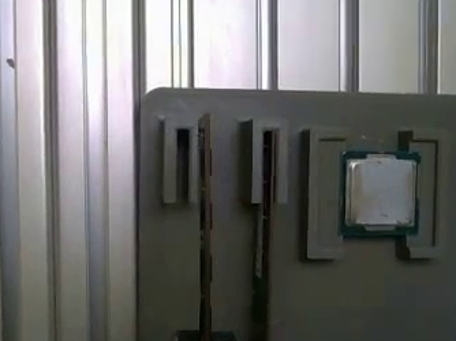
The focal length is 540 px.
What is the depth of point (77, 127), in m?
0.241
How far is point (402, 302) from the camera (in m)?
0.250
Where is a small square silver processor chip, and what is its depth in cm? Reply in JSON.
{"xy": [378, 197], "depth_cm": 23.5}
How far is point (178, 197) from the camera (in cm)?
23.9
